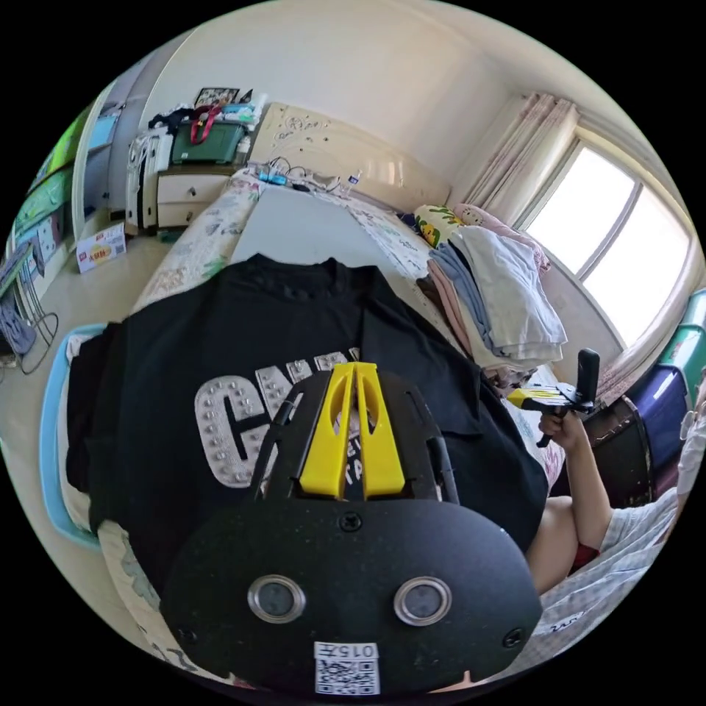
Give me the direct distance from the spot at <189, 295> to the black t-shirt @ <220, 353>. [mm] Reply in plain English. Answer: That's roughly 139 mm.
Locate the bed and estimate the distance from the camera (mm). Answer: <195, 253>, 318 mm
